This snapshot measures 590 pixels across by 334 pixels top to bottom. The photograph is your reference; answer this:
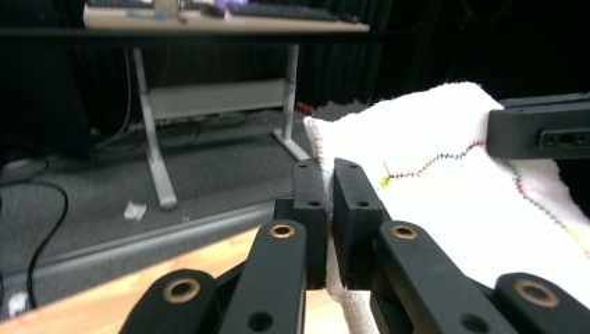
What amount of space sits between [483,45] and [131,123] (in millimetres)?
1774

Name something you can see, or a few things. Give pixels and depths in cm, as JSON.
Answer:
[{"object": "white towel", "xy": [445, 202], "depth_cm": 12.4}]

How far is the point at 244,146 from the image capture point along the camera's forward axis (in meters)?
1.78

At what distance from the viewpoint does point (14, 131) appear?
53.59 inches

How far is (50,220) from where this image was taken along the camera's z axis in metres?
1.18

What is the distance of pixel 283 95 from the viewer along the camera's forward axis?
1708mm

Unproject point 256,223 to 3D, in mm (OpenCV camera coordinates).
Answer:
(-162, 235, 1269)

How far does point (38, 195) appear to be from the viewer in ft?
4.22

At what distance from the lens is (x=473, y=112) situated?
149 millimetres

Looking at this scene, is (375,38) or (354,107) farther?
(354,107)

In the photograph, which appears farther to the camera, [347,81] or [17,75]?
[347,81]

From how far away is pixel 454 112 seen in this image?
0.494ft

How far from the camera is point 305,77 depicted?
2201 millimetres

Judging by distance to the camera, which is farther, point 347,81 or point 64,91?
point 347,81

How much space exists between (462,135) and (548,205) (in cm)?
4.8

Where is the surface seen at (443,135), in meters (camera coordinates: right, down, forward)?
(0.073, -0.016, 0.148)

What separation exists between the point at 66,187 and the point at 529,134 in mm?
1663

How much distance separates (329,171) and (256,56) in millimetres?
1886
